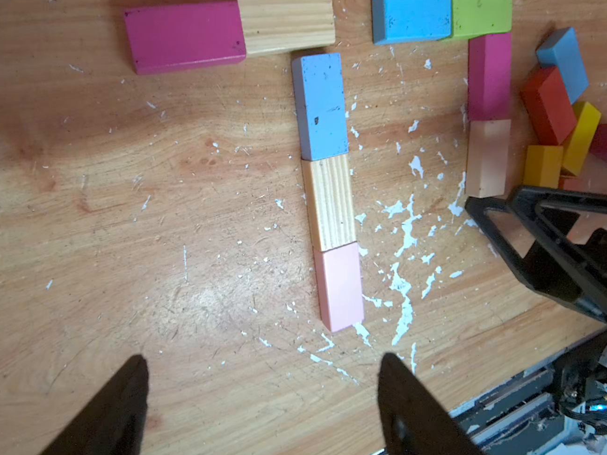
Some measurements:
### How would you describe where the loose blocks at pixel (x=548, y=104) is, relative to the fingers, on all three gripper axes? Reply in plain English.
Shift 24.7 centimetres to the right, 2.9 centimetres up and 21.2 centimetres forward.

